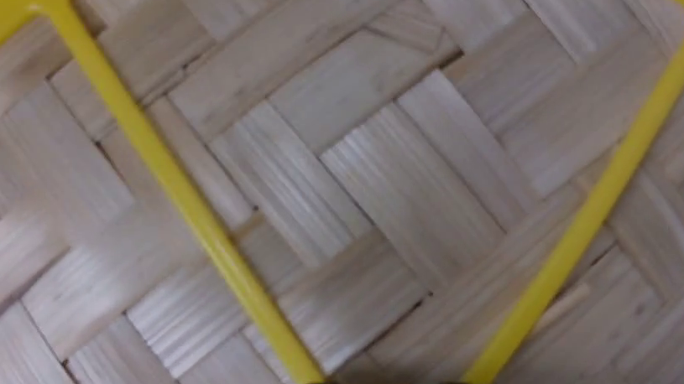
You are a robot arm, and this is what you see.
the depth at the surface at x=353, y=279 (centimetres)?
12.6cm
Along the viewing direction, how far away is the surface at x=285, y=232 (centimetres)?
12.8cm
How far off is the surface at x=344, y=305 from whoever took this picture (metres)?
0.126m
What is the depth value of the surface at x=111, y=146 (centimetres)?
13.2cm
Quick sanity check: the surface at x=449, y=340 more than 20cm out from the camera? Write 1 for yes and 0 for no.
0
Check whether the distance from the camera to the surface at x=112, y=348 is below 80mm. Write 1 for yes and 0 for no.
0
